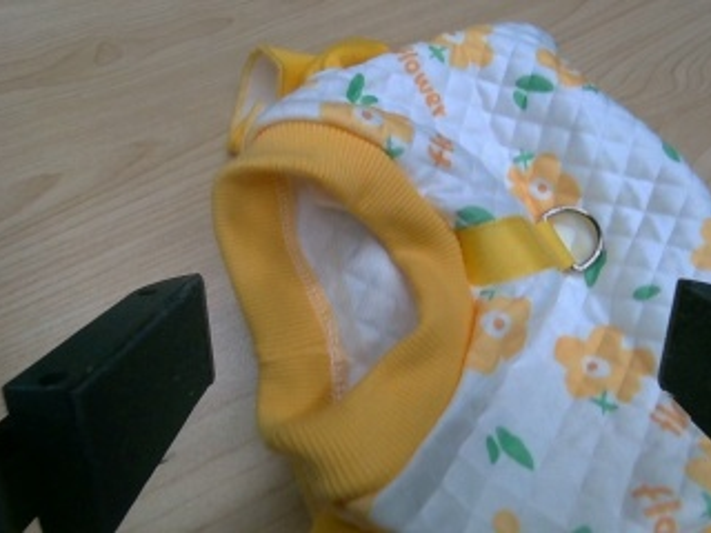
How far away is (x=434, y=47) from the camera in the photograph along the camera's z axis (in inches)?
7.26

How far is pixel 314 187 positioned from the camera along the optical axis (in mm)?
147

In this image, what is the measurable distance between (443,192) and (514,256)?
0.03 metres

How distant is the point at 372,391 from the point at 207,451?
0.184 ft

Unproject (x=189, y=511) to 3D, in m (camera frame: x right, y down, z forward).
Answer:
(-0.046, 0.068, 0.136)

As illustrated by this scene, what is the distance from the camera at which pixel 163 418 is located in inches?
3.02

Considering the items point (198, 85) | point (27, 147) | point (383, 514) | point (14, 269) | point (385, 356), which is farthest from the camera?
point (198, 85)

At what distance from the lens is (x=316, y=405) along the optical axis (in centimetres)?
13.0

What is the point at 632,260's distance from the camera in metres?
0.16

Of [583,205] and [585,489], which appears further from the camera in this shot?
[583,205]

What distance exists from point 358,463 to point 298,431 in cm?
1.6

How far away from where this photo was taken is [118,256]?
0.17 metres

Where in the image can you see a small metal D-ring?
(574, 236)

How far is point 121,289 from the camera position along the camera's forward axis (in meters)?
0.17

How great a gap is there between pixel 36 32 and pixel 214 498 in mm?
213

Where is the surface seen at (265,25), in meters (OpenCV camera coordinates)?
(-0.043, -0.116, 0.234)

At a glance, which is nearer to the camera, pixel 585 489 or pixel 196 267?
pixel 585 489

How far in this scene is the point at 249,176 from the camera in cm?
13.9
